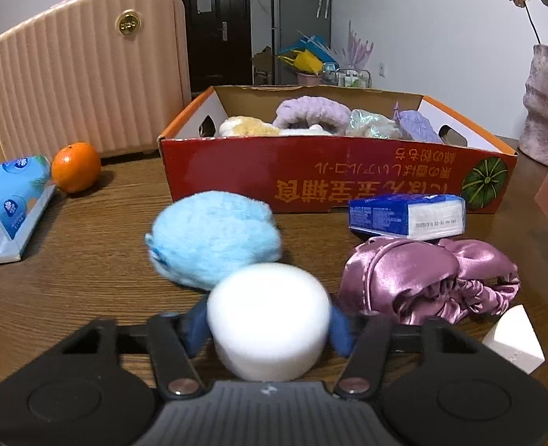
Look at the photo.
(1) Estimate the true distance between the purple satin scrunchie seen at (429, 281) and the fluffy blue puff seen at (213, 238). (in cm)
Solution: 12 cm
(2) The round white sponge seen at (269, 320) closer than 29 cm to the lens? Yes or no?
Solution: yes
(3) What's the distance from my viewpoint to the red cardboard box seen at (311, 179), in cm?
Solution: 22 cm
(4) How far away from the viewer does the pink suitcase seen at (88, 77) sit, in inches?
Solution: 10 in
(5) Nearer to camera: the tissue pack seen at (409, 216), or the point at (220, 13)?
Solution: the tissue pack seen at (409, 216)
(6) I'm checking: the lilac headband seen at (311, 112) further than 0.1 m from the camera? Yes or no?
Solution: yes
